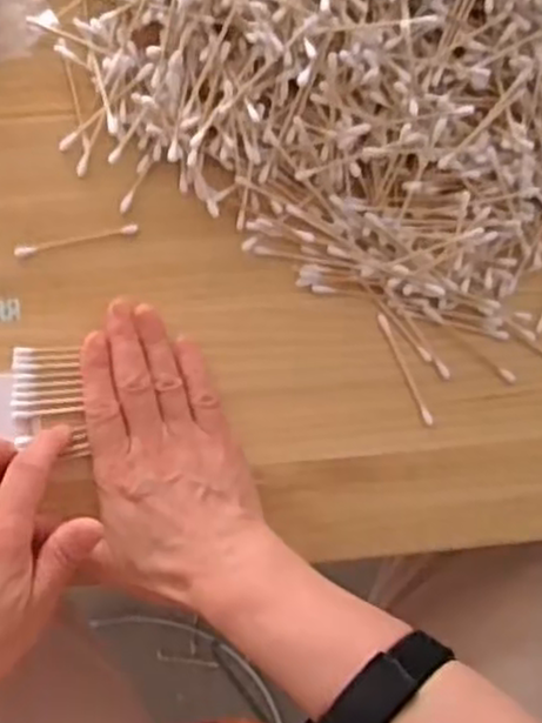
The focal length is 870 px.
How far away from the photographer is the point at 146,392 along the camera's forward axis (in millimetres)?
450

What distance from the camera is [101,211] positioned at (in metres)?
0.470

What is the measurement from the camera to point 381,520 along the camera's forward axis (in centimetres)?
48.3

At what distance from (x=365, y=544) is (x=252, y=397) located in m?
0.102

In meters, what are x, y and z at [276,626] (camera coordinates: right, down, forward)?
(0.002, 0.119, 0.391)

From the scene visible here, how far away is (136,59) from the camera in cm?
46.7

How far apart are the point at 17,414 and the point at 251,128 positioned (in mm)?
196

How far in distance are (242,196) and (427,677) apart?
0.265 meters

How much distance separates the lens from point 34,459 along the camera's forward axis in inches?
16.27

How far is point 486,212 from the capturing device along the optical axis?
1.603 feet

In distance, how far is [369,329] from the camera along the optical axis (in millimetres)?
491

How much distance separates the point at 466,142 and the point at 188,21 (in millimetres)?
162

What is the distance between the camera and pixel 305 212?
0.485m

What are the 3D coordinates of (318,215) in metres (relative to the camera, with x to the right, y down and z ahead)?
(0.025, -0.081, 0.489)

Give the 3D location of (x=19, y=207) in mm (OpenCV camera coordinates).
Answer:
(-136, -83, 462)

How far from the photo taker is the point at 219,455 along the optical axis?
448 mm

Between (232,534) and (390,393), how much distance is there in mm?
125
